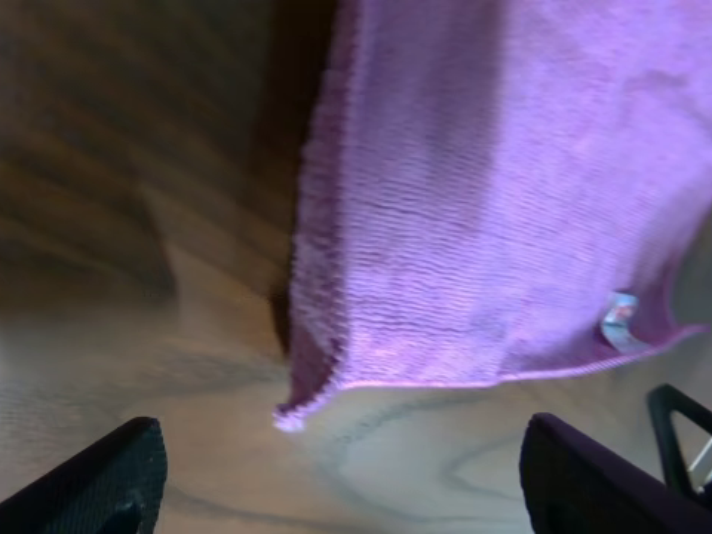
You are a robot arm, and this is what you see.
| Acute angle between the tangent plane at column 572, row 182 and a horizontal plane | 3 degrees |
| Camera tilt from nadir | 46 degrees |
